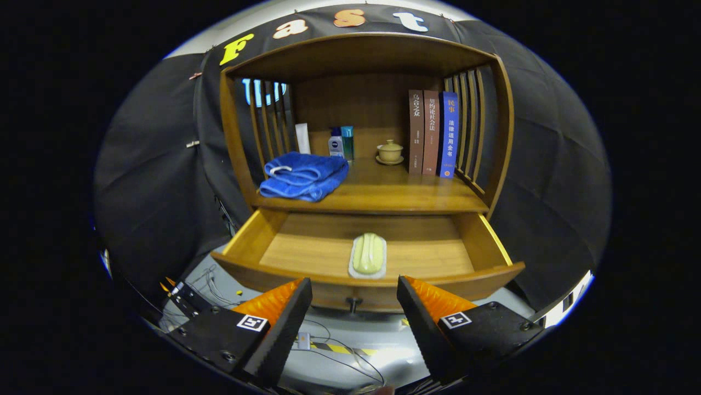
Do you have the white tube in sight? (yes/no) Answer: yes
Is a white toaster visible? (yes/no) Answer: no
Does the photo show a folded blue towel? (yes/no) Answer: yes
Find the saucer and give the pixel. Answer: <394, 163>
